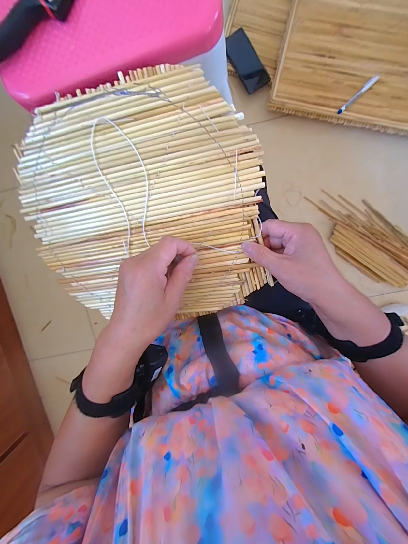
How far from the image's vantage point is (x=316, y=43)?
1.883ft

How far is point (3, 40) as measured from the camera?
0.226 metres

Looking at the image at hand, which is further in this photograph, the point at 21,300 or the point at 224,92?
the point at 21,300

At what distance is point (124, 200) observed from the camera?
0.262m

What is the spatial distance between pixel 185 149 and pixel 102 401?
0.924ft

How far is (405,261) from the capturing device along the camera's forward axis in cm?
64.6

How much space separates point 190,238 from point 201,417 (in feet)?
0.630

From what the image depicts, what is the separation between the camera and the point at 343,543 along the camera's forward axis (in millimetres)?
126

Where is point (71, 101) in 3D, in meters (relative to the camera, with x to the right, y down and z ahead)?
(-0.141, -0.182, 0.232)

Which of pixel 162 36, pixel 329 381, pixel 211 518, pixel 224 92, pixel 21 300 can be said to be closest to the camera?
pixel 211 518

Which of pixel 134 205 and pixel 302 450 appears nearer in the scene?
pixel 302 450

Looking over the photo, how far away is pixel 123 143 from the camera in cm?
23.8

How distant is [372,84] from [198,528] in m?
0.895

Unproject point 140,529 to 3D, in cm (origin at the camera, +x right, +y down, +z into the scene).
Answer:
(-4.5, 18.2, 15.4)

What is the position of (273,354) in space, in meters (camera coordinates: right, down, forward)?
(0.087, 0.103, 0.273)

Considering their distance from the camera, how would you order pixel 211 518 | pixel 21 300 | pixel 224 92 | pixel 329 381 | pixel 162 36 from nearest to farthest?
pixel 211 518 < pixel 329 381 < pixel 162 36 < pixel 224 92 < pixel 21 300

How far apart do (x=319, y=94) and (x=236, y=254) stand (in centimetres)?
61.5

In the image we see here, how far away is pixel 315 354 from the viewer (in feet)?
0.967

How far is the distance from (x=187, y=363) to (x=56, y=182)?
285 millimetres

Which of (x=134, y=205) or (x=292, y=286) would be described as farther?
(x=134, y=205)

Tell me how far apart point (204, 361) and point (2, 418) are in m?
0.720

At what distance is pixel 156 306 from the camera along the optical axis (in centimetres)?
21.2

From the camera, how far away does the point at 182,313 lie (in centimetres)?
30.9
